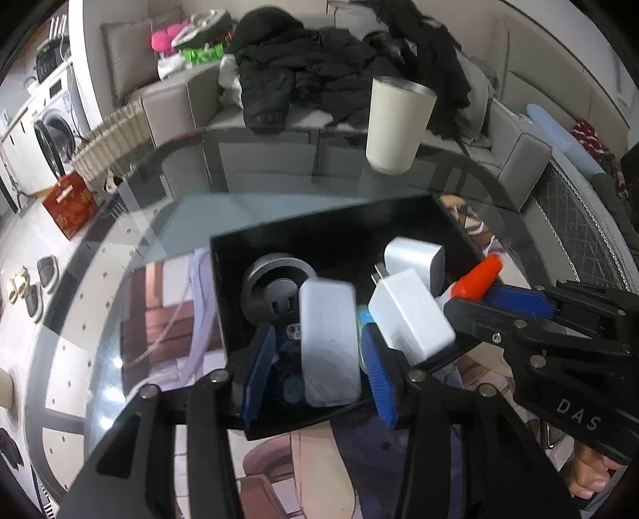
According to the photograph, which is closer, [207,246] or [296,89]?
[207,246]

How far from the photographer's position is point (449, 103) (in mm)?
513

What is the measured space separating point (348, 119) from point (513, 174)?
1.893 ft

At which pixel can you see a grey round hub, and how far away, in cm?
(276, 288), 16.4 cm

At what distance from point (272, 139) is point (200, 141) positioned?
5.93 inches

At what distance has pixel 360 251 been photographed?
0.204 m

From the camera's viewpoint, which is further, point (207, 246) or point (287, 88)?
point (287, 88)

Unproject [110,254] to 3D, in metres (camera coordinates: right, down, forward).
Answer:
(-0.257, -0.014, 0.222)

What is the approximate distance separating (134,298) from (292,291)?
16.3 cm

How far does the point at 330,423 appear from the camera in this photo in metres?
0.144

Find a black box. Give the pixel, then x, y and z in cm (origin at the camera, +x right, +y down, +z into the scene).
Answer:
(320, 228), at (0.1, -2.6, 16.8)

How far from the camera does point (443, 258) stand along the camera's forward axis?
166 millimetres

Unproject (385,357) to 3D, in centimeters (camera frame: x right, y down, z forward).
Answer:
(2.6, 3.6, 9.0)

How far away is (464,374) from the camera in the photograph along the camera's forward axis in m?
0.163

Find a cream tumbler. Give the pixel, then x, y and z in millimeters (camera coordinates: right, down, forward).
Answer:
(397, 124), at (96, -170, 250)

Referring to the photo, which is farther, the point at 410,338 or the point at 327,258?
the point at 327,258

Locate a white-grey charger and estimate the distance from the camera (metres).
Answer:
[415, 256], 0.162 metres

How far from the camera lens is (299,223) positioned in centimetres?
15.8

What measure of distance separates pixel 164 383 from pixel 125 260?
0.157 m

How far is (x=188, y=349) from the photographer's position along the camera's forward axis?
0.549 ft

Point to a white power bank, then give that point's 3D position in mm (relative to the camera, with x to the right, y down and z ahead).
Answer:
[330, 343], at (6, 40, 122)

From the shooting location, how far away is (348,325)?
0.423 ft

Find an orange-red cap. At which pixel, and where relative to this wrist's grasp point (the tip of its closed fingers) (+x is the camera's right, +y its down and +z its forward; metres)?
(479, 276), offset (0.097, -0.029, -0.006)
